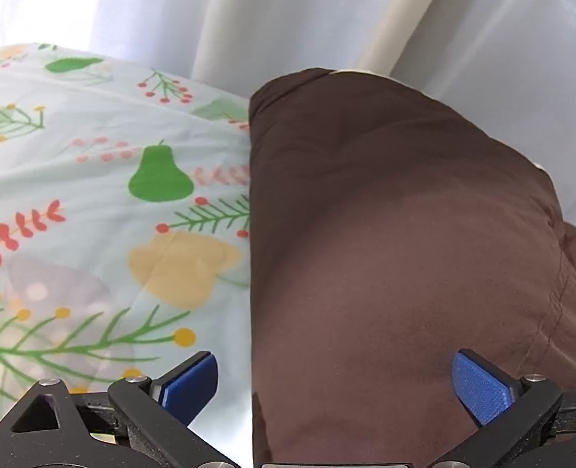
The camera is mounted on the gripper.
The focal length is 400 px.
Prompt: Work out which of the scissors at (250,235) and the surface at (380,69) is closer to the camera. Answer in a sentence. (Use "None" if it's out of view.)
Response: None

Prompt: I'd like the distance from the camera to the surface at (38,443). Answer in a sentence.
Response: The depth is 2.3 inches.

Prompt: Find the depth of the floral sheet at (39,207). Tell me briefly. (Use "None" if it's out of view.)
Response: Looks like 10.5 inches.

